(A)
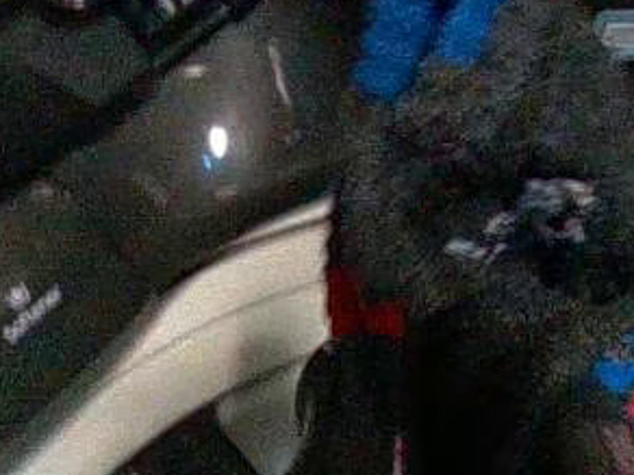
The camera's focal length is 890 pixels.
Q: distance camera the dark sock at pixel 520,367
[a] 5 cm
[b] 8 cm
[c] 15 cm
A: b
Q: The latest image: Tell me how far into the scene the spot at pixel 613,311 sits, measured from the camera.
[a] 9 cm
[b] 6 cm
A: a
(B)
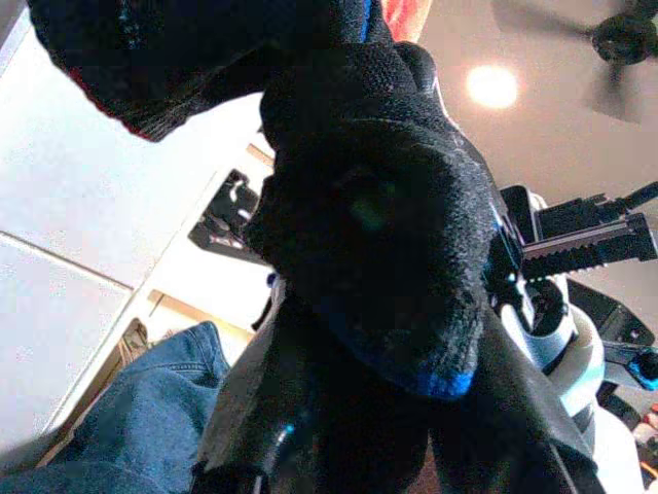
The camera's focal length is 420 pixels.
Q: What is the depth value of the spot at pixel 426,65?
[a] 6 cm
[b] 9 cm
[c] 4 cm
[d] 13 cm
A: b
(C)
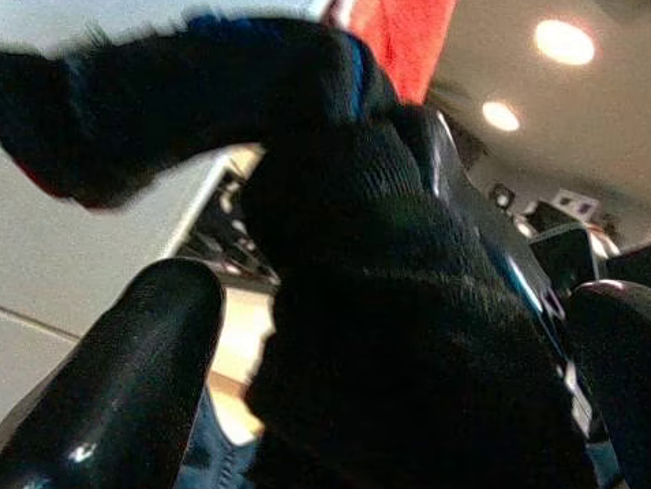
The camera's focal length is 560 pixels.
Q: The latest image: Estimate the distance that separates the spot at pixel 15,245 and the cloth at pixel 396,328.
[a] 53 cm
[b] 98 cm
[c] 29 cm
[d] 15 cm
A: c
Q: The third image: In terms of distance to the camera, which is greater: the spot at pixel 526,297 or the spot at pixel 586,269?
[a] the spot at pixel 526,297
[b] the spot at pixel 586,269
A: b
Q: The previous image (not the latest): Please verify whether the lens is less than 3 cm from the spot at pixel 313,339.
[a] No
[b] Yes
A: a
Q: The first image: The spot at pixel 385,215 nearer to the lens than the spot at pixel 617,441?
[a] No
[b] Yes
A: a
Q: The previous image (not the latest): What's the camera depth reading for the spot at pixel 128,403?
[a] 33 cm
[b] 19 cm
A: a
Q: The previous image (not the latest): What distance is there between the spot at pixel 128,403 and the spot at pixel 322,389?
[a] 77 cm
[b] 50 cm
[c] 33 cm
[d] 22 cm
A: c
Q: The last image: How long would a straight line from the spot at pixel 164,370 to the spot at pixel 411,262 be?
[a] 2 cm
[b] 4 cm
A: b
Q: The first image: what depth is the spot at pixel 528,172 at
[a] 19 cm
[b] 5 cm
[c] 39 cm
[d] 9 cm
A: d
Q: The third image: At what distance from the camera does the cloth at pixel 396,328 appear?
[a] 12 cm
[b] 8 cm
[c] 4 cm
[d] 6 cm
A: b
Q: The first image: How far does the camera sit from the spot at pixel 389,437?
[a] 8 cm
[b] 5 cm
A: a
